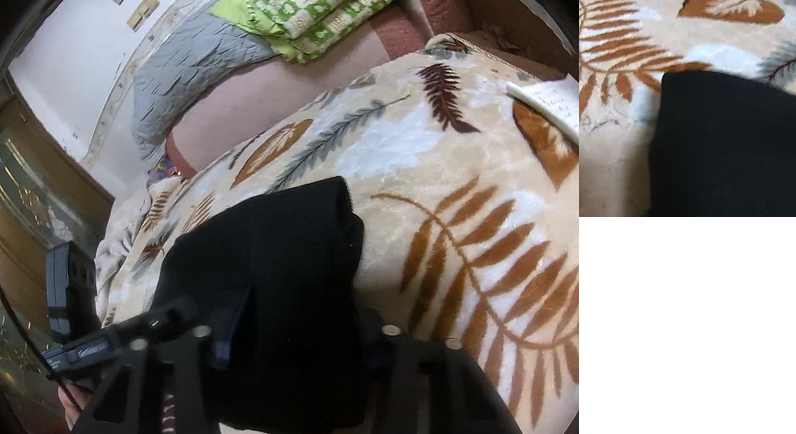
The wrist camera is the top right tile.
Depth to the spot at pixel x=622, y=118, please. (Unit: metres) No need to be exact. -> Maybe 0.14 m.
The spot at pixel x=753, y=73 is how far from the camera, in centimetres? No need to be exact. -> It's 20 cm away.
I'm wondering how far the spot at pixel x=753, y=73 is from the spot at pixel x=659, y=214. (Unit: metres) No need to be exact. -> roughly 0.15 m
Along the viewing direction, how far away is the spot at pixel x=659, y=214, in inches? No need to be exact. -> Looks like 4 in.
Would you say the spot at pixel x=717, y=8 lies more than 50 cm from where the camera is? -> no
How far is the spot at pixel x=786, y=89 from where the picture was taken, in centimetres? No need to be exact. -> 20 cm, roughly.
